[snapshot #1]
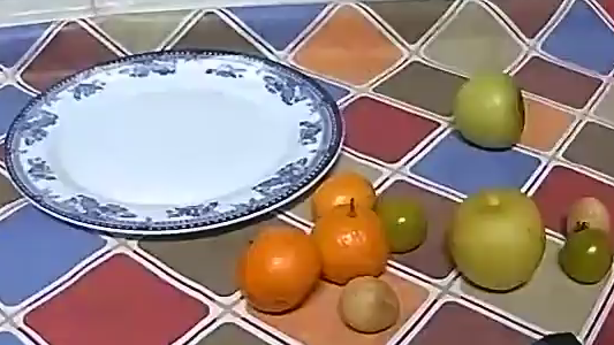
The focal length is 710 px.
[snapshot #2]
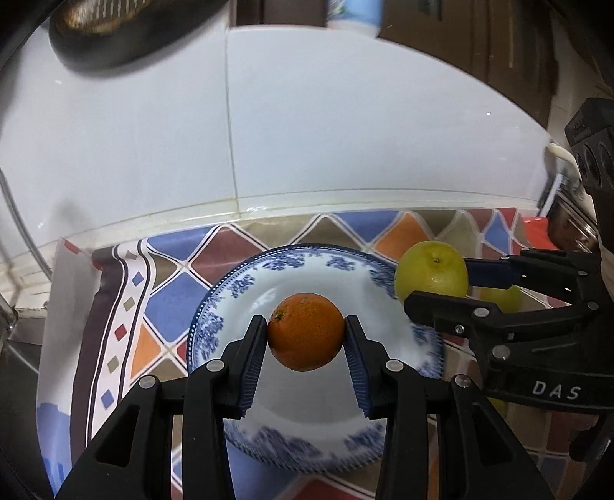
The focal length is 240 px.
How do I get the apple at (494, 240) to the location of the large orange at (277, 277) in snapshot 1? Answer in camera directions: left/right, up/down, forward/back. 104 mm left; 15 mm down; 0 mm forward.
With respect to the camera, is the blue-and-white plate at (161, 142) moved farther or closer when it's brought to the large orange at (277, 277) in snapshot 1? Closer.
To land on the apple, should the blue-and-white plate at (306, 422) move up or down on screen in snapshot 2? Up.
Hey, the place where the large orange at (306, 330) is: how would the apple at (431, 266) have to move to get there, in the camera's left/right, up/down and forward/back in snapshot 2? 72 mm left; 28 mm down; 19 mm back.
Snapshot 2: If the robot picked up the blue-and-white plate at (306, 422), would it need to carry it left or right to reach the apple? Right.
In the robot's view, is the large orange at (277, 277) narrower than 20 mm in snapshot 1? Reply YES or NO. NO.
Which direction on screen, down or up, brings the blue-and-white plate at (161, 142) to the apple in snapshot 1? Down.
